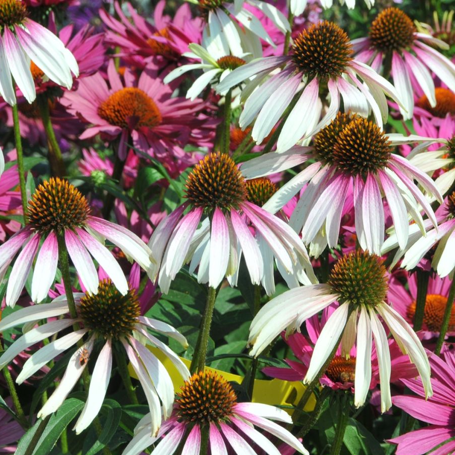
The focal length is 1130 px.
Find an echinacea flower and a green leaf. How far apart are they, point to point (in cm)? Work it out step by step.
Echinacea flower: pixel (354, 179), depth ≈ 51.3 cm
Green leaf: pixel (45, 437), depth ≈ 48.0 cm
Offset in the image plane ≈ 17.7 cm
Depth offset = 51.3 - 48.0 = 3.3 cm
Distance = √(offset in the image plane² + depth offset²) = √(17.7² + 3.3²) = 18.0 cm
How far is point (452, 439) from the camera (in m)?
0.53
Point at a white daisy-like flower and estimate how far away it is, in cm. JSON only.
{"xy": [104, 336], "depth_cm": 46.9}
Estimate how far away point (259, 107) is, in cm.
52.5
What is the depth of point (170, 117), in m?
0.79
